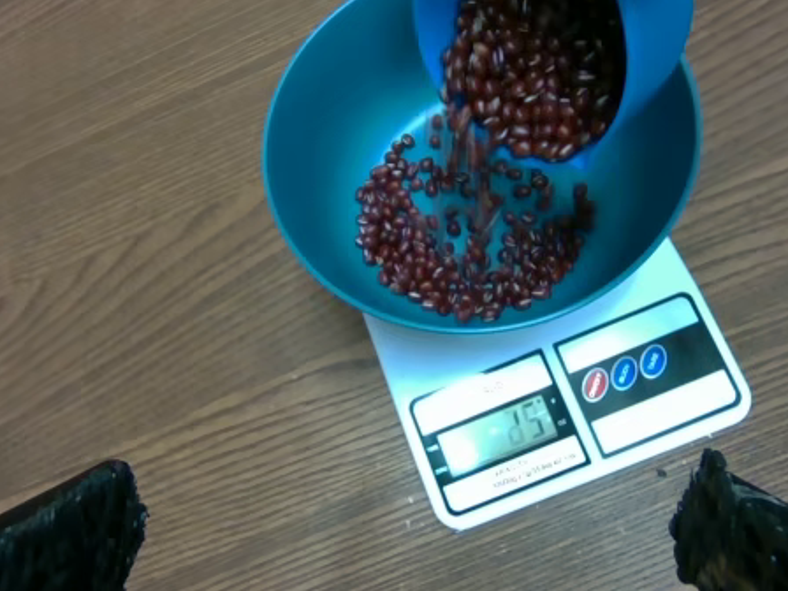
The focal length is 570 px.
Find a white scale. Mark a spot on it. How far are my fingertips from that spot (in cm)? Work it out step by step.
Where the fingertips would meet: pixel (414, 496), depth: about 9.5 cm
White scale: pixel (542, 405), depth: about 26.4 cm
Forward = object depth - fingertip depth = 26.4 - 9.5 = 16.9 cm
Right of the fingertips: about 5.7 cm
Down from the fingertips: about 1.8 cm
Straight-line distance = sqrt(forward^2 + right^2 + down^2) = sqrt(16.9^2 + 5.7^2 + 1.8^2) = 17.9 cm
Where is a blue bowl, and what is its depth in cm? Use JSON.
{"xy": [357, 95], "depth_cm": 27.6}
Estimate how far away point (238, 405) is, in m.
0.305
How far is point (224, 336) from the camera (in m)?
0.319
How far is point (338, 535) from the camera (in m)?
0.276
